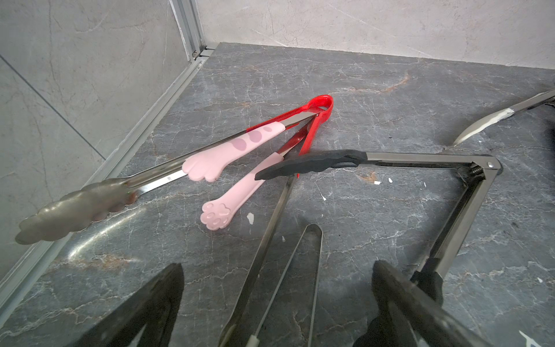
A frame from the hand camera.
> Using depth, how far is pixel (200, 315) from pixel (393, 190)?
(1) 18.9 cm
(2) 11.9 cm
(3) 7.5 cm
(1)
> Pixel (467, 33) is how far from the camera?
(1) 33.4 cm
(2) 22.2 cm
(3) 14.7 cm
(1)
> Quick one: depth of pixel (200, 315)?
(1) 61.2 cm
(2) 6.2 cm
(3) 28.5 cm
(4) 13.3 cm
(4)
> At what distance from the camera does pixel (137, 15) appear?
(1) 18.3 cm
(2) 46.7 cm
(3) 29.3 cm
(3)
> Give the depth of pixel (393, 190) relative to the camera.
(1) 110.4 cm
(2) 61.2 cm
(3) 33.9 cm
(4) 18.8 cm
(4)
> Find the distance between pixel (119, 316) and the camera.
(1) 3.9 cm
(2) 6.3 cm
(2)
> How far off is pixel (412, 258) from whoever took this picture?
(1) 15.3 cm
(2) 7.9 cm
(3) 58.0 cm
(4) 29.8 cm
(1)
